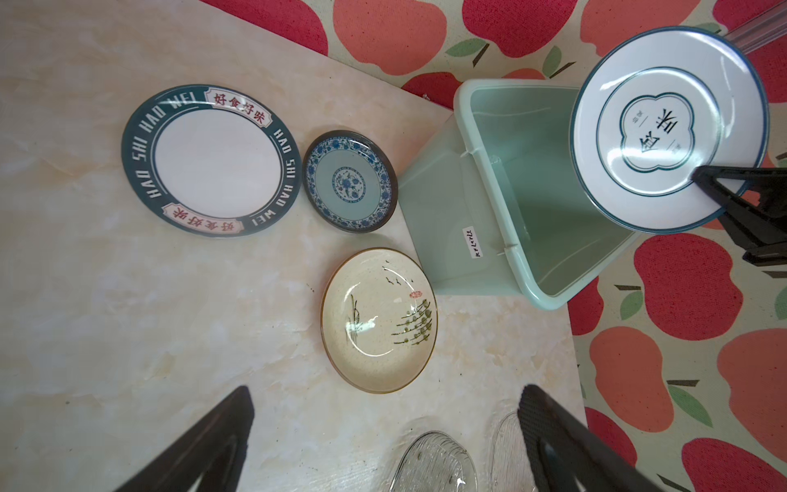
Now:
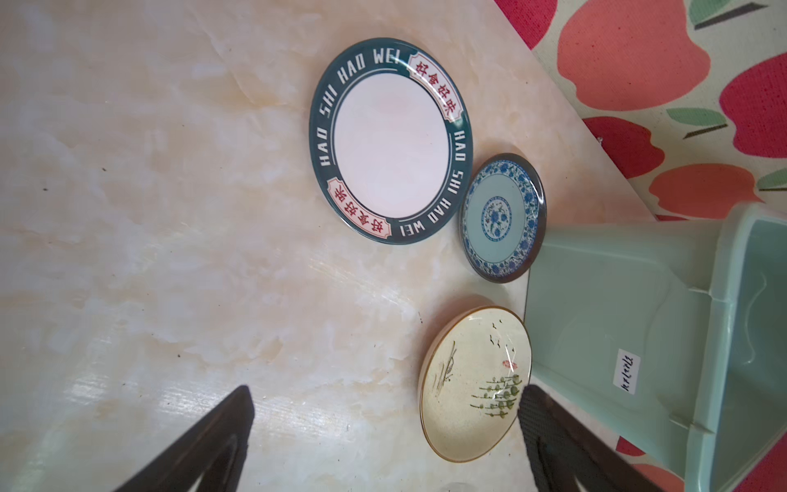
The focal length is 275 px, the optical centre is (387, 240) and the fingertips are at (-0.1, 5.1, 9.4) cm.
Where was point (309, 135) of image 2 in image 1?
[129, 179]
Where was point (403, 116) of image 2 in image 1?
[218, 137]
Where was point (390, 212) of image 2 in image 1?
[239, 213]
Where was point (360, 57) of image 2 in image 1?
[157, 108]
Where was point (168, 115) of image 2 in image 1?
out of view
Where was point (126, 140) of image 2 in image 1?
out of view
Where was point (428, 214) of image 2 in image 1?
[276, 201]
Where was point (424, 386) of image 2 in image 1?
[334, 342]
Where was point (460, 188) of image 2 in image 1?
[296, 172]
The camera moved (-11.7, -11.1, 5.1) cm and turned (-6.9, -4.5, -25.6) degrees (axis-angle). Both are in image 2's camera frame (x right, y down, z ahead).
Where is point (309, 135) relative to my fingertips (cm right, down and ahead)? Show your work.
In image 1: (129, 179)
Lens distortion: small
With the camera's turn undone = (129, 179) rotated by (6.9, 4.5, 25.6) degrees = (210, 47)
Disparity in x = 210 - 309 = -99 px
Pixels from centre = 210 - 387 = -177 px
Depth = (focal length · move right - pixels from centre · move ahead) / disparity = (275 · (-11.7) - (-177) · 5.1) / (-99) = (-3217.5 - (-902.7)) / (-99) = -2314.8 / (-99) = 23.4 cm
Right of the camera ≈ -6.7 cm
Down from the camera ≈ -8.4 cm
From the fingertips = (right, down, depth) - fingertips = (-6.7, -8.4, 23.4) - (-0.1, 5.1, 9.4) = (-6.6, -13.5, 14.0) cm
Is that point where the fingertips would close? no
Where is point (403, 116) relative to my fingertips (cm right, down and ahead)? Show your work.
In image 1: (218, 137)
Lens distortion: small
With the camera's turn undone = (218, 137) rotated by (6.9, 4.5, 25.6) degrees = (305, 41)
Disparity in x = 305 - 403 = -98 px
Pixels from centre = 305 - 387 = -82 px
Depth = (focal length · move right - pixels from centre · move ahead) / disparity = (275 · (-11.7) - (-82) · 5.1) / (-98) = (-3217.5 - (-418.2)) / (-98) = -2799.3 / (-98) = 28.6 cm
Right of the camera ≈ 1.7 cm
Down from the camera ≈ -12.1 cm
From the fingertips = (right, down, depth) - fingertips = (1.7, -12.1, 28.6) - (-0.1, 5.1, 9.4) = (1.8, -17.2, 19.2) cm
Is that point where the fingertips would close? no
